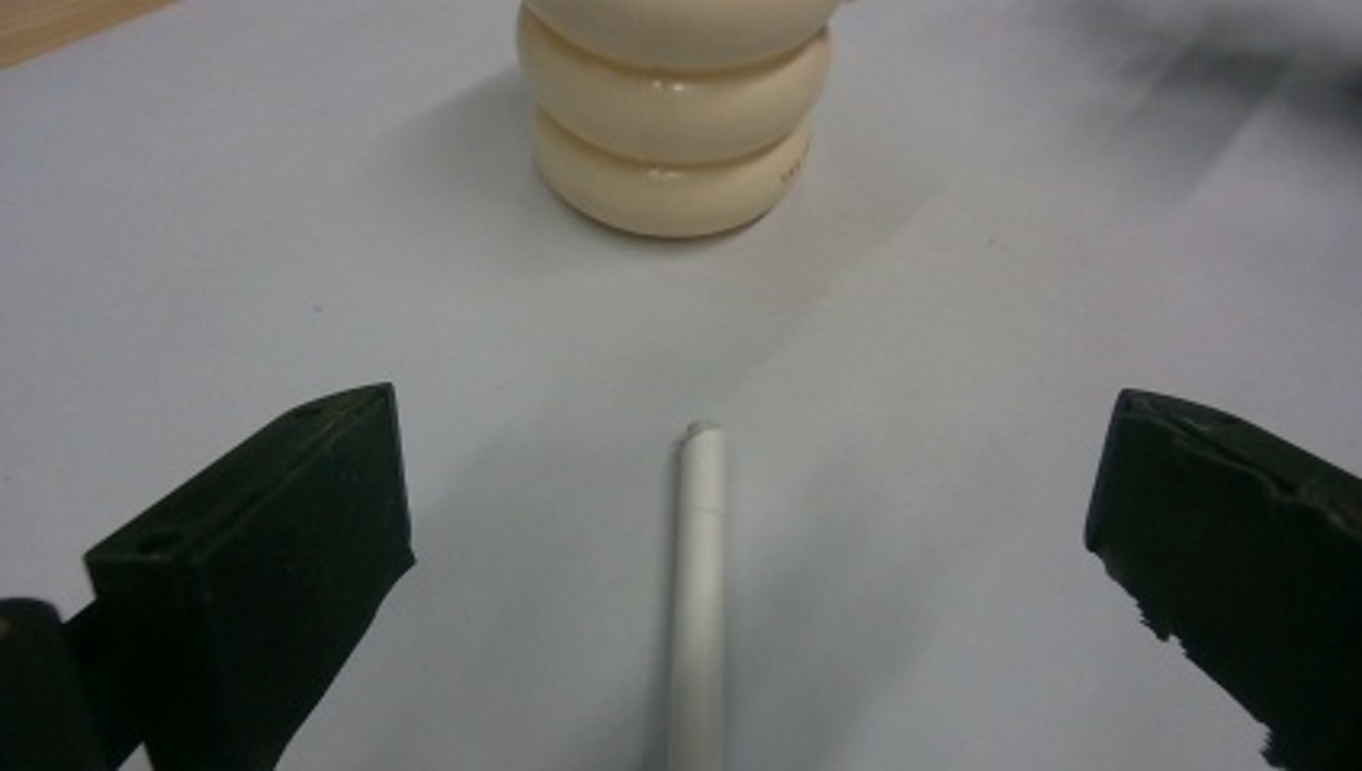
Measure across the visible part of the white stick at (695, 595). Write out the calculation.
True size ≈ 1.3 cm
Edges: (674, 595), (725, 596)
Size in pixels = √((725 - 674)² + (596 - 595)²) = 51 px
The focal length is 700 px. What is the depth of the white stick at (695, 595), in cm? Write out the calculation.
Depth = focal length · true size / size in pixels = 700 · 1.3 / 51 = 17.8 cm
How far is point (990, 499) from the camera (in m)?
0.205
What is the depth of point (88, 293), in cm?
22.8
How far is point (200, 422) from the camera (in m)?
0.205
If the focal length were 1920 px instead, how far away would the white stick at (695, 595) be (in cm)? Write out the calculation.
Depth = focal length · true size / size in pixels = 1920 · 1.3 / 51 = 48.9 cm
